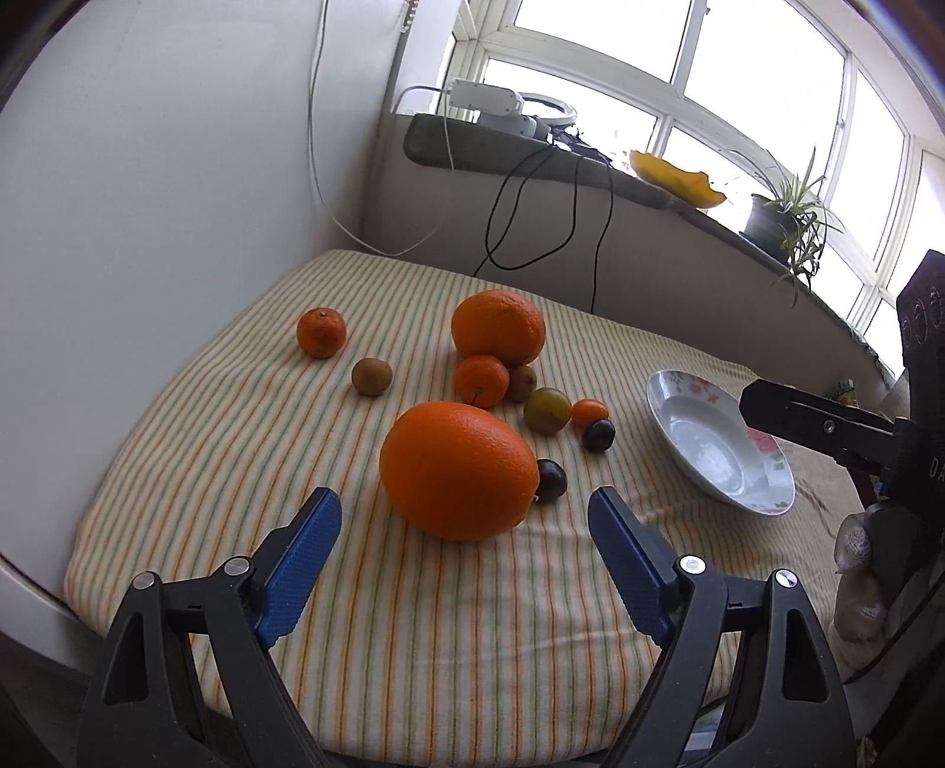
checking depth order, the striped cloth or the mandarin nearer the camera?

striped cloth

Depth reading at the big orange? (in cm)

14

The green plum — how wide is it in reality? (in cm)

3

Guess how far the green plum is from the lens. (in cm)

24

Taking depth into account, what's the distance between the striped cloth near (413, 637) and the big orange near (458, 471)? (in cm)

8

